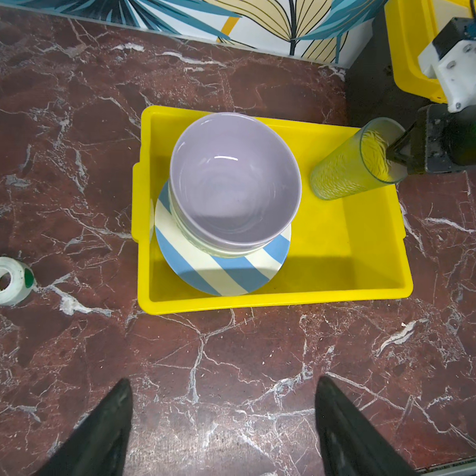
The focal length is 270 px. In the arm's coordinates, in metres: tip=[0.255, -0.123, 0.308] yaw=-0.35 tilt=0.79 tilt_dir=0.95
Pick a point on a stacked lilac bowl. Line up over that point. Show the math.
Stacked lilac bowl: at (235, 185)
Spot straight below the gripper: (165, 339)
Error right in the picture ≈ 0.075 m
Error up in the picture ≈ 0.184 m
Picture right, in the arm's axes = (cos(yaw), sin(yaw)) = (cos(-0.35), sin(-0.35)) = (0.939, -0.343)
Picture up, in the arm's axes = (-sin(yaw), cos(yaw)) = (0.343, 0.939)
Move = error right × picture right + error up × picture up = 0.075 × (0.939, -0.343) + 0.184 × (0.343, 0.939) = (0.134, 0.147) m
Target = tip + move = (0.255, -0.123) + (0.134, 0.147) = (0.389, 0.024) m
Distance to move = √(0.134² + 0.147²) = 0.199 m
Lined up before the move (within 0.02 m)? 0.199 ≥ 0.02, so no
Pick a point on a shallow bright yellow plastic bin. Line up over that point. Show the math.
Shallow bright yellow plastic bin: at (276, 302)
Spot straight below the gripper: (165, 339)
Error right in the picture ≈ 0.119 m
Error up in the picture ≈ 0.041 m
Picture right, in the arm's axes = (cos(yaw), sin(yaw)) = (cos(-0.35), sin(-0.35)) = (0.939, -0.343)
Picture up, in the arm's axes = (-sin(yaw), cos(yaw)) = (0.343, 0.939)
Move = error right × picture right + error up × picture up = 0.119 × (0.939, -0.343) + 0.041 × (0.343, 0.939) = (0.126, -0.002) m
Target = tip + move = (0.255, -0.123) + (0.126, -0.002) = (0.381, -0.125) m
Distance to move = √(0.126² + (-0.002)²) = 0.126 m
Lined up before the move (within 0.02 m)? 0.126 ≥ 0.02, so no
